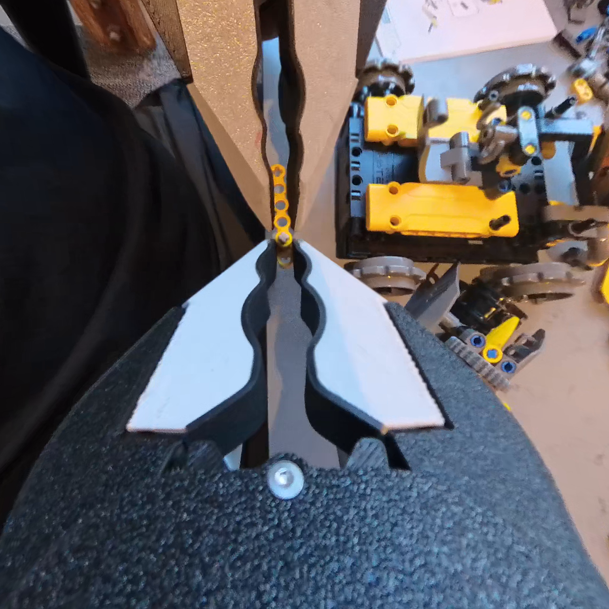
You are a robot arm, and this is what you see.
Quick one: depth of the small grey pin at (x=283, y=236)? (in centimeters)
13.3 centimetres
I want to know how far the small grey pin at (x=283, y=236) is from the spot at (x=433, y=347). (in centimeters)
7.5 centimetres
Does the camera see the spot at (x=433, y=347) from a shorter distance than the spot at (x=240, y=198)? (yes/no)
Yes
